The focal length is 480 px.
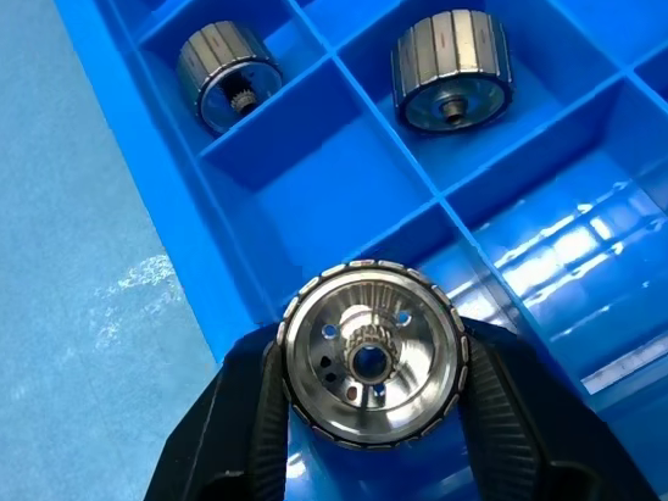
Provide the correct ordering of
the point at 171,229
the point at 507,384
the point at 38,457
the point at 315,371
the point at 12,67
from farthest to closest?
the point at 12,67 > the point at 38,457 > the point at 171,229 > the point at 315,371 > the point at 507,384

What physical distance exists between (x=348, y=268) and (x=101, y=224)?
0.169m

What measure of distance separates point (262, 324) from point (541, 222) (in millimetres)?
89

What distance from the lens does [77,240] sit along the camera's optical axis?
0.227 m

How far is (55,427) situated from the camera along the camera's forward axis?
0.654 feet

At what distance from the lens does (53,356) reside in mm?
211

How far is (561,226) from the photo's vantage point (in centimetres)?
14.4

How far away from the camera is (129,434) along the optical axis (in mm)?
187

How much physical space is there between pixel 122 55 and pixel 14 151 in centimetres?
15.7

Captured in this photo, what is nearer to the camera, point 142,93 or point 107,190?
point 142,93

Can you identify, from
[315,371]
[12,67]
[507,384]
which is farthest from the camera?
[12,67]

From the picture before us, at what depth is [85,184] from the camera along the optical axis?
235 mm

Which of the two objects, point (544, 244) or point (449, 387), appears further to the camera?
point (544, 244)

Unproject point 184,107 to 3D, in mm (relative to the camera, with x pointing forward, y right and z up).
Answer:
(165, -51, 49)

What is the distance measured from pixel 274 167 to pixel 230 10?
0.061m

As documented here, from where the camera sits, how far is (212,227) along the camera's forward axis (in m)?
0.123

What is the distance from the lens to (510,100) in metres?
0.146

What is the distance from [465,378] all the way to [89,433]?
171 mm

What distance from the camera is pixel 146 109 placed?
13.9 centimetres

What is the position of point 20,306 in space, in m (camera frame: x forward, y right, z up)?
(0.227, -0.152, -0.027)

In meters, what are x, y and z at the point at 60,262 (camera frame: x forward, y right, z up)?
(0.226, -0.131, -0.006)

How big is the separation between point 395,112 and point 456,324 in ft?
0.276

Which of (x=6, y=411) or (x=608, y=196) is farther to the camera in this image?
(x=6, y=411)
